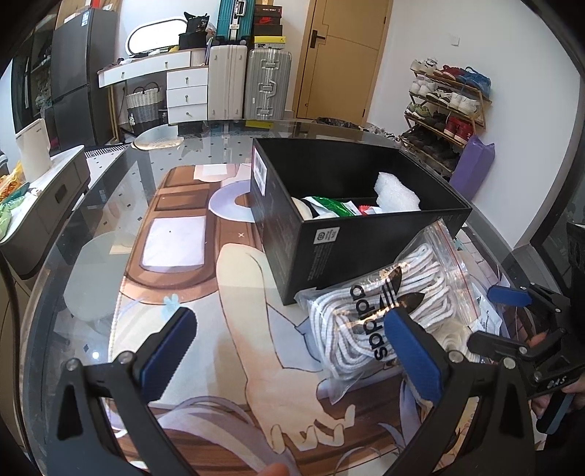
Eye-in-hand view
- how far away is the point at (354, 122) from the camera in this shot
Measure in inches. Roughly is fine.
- 98 inches, roughly.
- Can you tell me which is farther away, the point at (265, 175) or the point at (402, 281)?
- That's the point at (265, 175).
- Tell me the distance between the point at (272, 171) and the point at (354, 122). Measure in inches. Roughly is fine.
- Roughly 114 inches.
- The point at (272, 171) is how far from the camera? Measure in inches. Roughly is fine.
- The camera is 6 inches from the point at (272, 171).
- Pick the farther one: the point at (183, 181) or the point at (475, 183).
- The point at (475, 183) is the more distant one.
